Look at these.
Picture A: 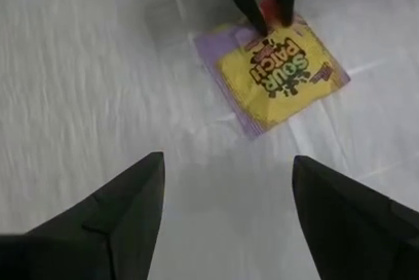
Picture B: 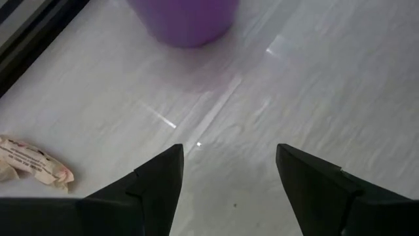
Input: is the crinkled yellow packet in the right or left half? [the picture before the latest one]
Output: right
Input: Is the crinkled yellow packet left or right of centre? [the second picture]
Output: left
